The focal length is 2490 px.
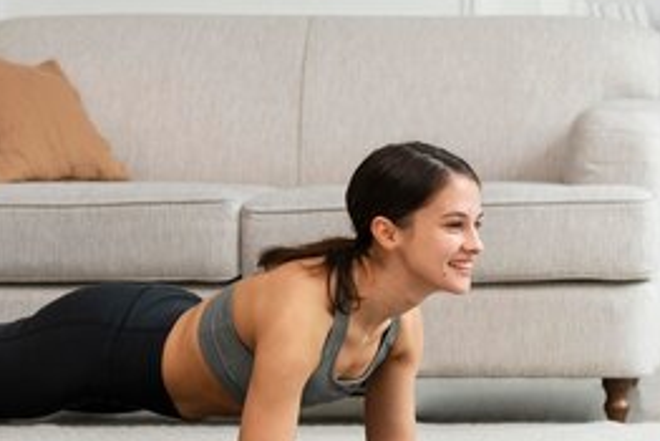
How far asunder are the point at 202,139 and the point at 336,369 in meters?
2.14

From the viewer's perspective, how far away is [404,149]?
10.3 ft

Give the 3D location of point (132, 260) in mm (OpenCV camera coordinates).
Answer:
(-357, 73, 4508)

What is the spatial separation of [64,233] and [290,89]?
95 centimetres

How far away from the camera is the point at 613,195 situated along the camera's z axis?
449cm

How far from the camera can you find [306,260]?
3200 millimetres

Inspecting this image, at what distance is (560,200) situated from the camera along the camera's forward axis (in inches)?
176

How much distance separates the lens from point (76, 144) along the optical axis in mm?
5072

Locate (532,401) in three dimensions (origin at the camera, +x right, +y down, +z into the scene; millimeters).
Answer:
(403, 360, 4953)

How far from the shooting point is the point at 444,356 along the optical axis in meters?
4.50

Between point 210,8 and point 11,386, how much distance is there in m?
2.94

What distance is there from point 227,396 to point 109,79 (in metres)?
2.15

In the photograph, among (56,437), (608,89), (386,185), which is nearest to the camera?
(386,185)

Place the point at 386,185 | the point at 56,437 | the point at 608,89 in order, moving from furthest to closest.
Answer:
the point at 608,89
the point at 56,437
the point at 386,185

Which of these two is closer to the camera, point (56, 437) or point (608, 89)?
point (56, 437)

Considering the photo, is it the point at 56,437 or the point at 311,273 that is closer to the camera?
the point at 311,273

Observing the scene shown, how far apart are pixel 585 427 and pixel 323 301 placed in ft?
4.58

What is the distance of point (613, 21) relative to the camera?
5.43 metres

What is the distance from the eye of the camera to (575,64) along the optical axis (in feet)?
17.3

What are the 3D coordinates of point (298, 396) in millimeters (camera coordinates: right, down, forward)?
(-39, 217, 3069)

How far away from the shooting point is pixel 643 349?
4507 mm

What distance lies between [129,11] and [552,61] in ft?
4.76
